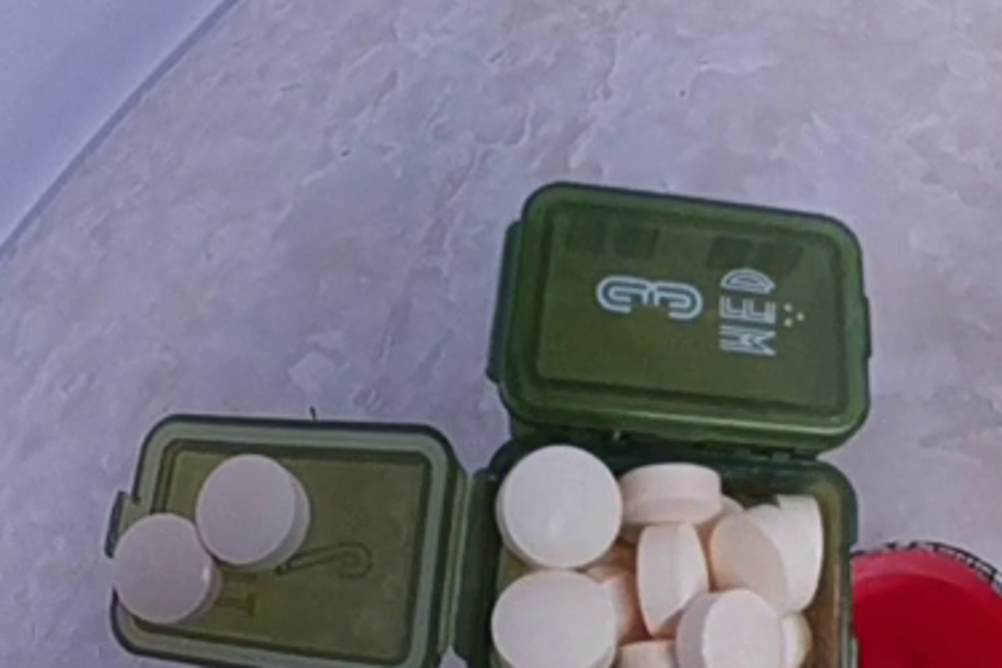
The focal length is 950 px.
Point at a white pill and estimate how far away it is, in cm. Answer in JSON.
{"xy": [559, 501], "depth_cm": 9.2}
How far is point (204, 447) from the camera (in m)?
0.100
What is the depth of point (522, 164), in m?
0.322
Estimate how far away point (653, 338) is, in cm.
10.1
